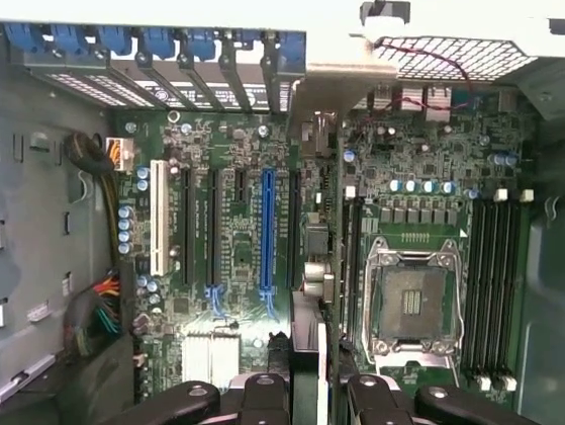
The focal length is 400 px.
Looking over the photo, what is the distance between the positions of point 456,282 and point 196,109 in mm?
241

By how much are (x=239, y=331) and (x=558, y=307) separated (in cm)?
23.5

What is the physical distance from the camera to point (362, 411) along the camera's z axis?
88 mm

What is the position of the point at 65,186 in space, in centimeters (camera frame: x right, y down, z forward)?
(-13.6, -1.6, 25.0)

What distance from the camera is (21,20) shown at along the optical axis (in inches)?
6.19

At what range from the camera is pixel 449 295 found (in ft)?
1.02

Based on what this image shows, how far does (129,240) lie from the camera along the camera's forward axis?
306mm

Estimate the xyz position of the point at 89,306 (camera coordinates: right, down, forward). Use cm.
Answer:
(-12.4, 6.0, 25.5)

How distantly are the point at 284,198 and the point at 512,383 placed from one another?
22.7cm

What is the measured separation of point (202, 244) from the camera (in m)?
0.31

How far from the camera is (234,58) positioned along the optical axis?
0.20 metres

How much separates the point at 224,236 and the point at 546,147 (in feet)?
0.83

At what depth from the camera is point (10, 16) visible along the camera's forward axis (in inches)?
6.15

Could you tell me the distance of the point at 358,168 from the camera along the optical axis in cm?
30.6

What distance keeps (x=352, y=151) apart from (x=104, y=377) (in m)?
0.23

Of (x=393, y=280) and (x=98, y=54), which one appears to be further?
(x=393, y=280)

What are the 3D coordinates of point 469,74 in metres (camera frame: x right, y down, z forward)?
(0.120, -0.088, 0.253)

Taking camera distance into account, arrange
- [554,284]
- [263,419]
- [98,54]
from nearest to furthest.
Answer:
[263,419]
[98,54]
[554,284]

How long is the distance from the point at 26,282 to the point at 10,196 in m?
0.05

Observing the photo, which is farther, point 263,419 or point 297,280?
point 297,280

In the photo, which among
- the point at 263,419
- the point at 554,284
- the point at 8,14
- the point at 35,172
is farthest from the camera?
the point at 554,284

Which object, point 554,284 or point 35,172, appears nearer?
point 35,172

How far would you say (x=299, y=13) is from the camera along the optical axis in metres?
0.15
